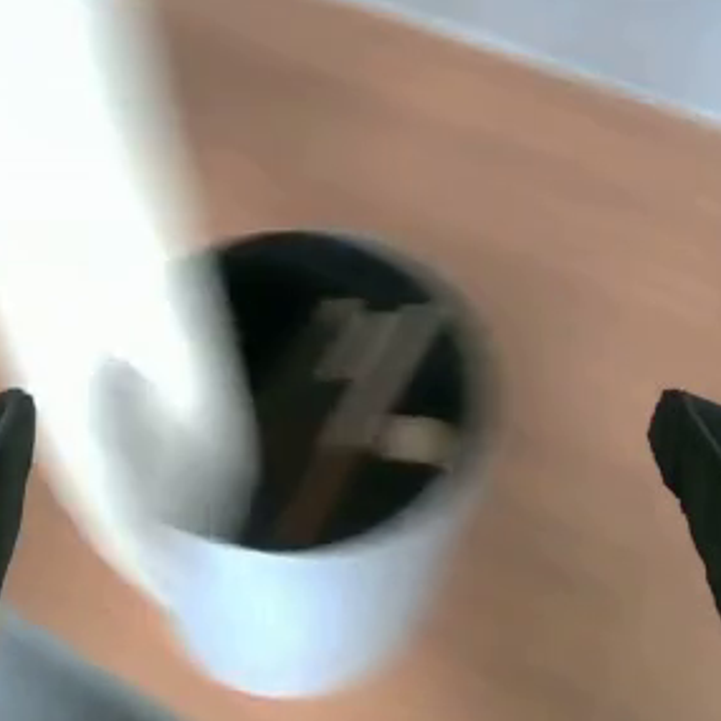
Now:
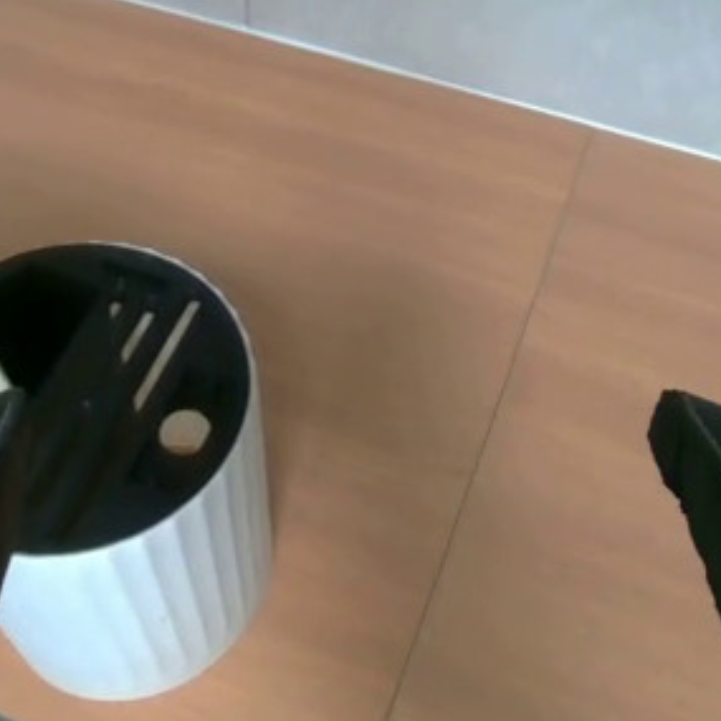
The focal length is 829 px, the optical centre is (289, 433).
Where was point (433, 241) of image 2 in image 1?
[618, 260]
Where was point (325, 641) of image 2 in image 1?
[484, 665]
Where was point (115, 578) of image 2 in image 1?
[320, 579]
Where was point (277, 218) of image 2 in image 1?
[453, 223]
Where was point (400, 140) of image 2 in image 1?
[591, 152]
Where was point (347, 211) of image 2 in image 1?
[528, 221]
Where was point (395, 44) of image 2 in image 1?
[600, 51]
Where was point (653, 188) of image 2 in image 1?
out of view
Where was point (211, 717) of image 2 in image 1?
out of view
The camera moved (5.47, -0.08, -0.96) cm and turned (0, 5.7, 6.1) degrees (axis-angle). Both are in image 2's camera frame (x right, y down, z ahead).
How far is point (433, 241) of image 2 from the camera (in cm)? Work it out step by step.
Match in image 1: (618, 260)
Lens distortion: small
With the camera's turn undone = (618, 260) rotated by (0, -5.7, -6.1) degrees = (507, 237)
Parallax in x = 507 - 433 = 74 px
Pixels from centre = 507 - 289 = 218 px
Depth = (focal length × move right - pixels from centre × move ahead) / parallax = (829 × 5.47 - 218 × (-0.96)) / 74 = (4534.63 - (-209.28)) / 74 = 4743.91 / 74 = 64.1 cm
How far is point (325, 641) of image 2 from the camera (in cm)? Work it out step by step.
Match in image 1: (484, 665)
Lens distortion: small
With the camera's turn undone = (484, 665) rotated by (0, -5.7, -6.1) degrees = (422, 643)
Parallax in x = 422 - 325 = 97 px
Pixels from centre = 422 - 289 = 133 px
Depth = (focal length × move right - pixels from centre × move ahead) / parallax = (829 × 5.47 - 133 × (-0.96)) / 97 = (4534.63 - (-127.68)) / 97 = 4662.31 / 97 = 48.1 cm
